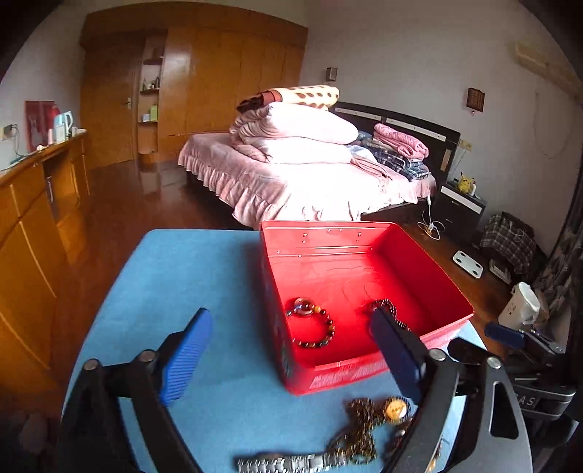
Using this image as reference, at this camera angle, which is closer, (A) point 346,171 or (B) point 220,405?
(B) point 220,405

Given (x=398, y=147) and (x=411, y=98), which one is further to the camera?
(x=411, y=98)

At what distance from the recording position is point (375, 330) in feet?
0.341

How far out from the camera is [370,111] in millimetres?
2354

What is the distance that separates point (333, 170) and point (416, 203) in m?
1.024

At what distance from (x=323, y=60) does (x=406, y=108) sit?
1.681 m

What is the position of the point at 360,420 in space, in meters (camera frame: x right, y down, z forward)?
(0.065, 0.164, 0.158)

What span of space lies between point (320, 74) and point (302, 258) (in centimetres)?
366.2

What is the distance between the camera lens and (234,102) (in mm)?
2786

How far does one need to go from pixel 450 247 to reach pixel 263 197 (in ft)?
5.533

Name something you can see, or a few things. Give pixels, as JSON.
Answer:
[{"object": "black bead strand", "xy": [388, 309]}, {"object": "steel watch band", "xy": [292, 462]}]

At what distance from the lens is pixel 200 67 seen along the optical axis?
2149mm

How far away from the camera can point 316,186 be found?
0.963 m

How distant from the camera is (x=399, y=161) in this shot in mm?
1505

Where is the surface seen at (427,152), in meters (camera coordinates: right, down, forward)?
(1.124, -0.782, 1.470)

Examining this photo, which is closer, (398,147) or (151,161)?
(398,147)

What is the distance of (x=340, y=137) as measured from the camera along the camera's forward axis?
47.14 inches

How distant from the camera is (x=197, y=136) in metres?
1.743
